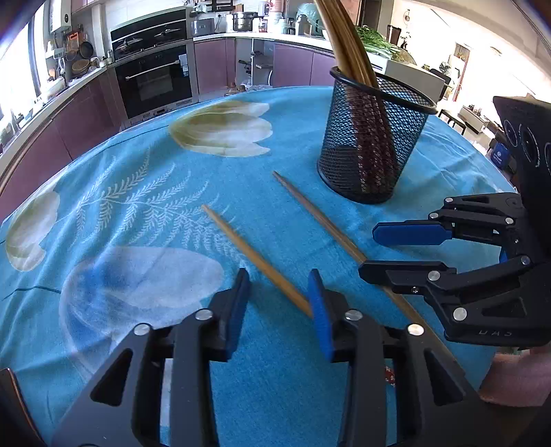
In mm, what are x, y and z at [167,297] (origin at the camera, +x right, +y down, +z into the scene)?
(-70, 47, 115)

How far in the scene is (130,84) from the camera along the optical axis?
137.2 centimetres

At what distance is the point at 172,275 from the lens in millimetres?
124

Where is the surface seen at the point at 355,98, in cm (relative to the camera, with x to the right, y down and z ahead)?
(5.1, -8.1, 11.6)

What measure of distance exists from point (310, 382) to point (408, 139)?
171mm

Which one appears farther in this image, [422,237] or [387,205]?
[387,205]

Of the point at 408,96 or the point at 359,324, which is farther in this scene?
the point at 408,96

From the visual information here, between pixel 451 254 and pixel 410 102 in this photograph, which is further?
pixel 451 254

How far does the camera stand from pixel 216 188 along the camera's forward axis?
173 mm

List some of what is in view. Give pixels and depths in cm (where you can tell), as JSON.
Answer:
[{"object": "mesh holder", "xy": [370, 147]}, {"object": "blue tablecloth", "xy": [144, 213], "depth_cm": 15.1}, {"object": "oven", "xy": [155, 75], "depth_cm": 146.4}]

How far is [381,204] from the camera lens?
0.569 ft

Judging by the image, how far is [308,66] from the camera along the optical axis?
849 mm

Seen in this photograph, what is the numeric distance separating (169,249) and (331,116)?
0.158 metres

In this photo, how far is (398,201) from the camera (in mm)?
177

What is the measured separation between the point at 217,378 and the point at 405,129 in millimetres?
194

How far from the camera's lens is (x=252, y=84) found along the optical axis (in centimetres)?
149.7

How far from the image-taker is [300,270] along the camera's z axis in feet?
0.437

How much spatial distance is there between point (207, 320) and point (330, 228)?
11.1 centimetres
